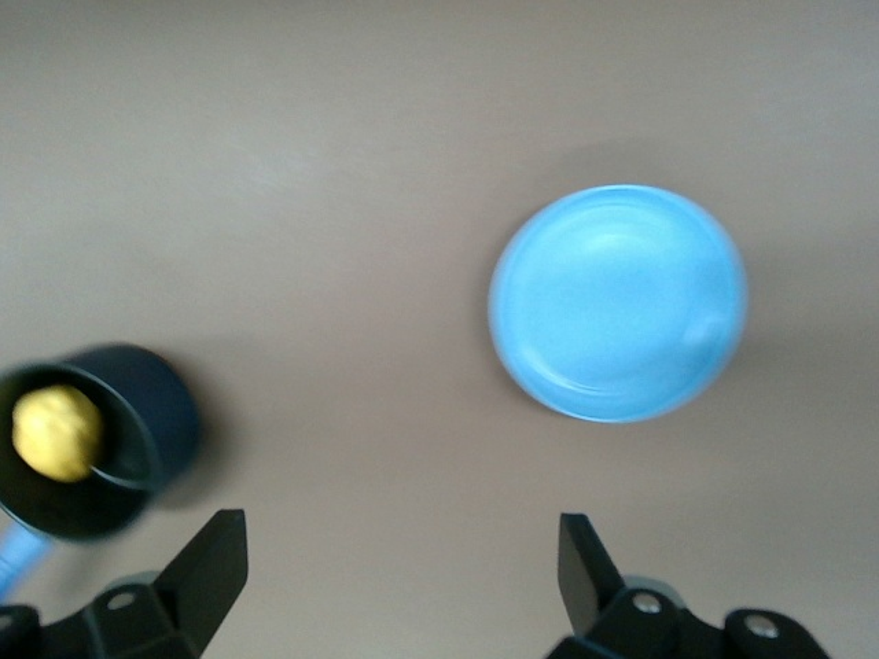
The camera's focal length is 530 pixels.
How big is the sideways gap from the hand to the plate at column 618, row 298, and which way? right: 16.4 cm
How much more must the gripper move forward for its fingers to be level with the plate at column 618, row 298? 29.6 cm
